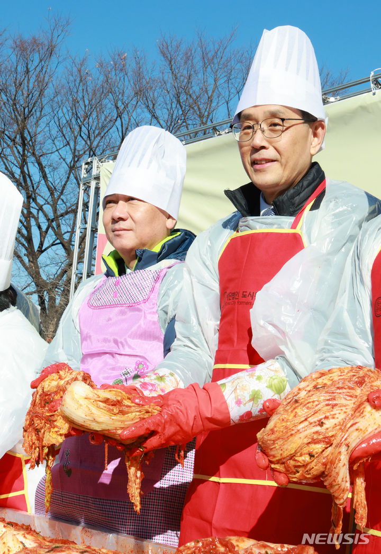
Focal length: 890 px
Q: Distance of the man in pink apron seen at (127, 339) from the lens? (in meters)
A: 2.31
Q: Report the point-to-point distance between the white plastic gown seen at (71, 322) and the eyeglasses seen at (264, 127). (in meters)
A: 0.82
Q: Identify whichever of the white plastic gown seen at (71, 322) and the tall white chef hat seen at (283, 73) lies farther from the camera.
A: white plastic gown
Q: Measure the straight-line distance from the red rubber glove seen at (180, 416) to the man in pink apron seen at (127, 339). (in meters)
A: 0.60
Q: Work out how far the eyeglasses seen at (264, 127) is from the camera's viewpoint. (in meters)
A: 2.04
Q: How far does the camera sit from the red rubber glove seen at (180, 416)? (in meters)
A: 1.74
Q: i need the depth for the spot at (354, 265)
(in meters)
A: 1.91
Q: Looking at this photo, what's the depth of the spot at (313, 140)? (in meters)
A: 2.09
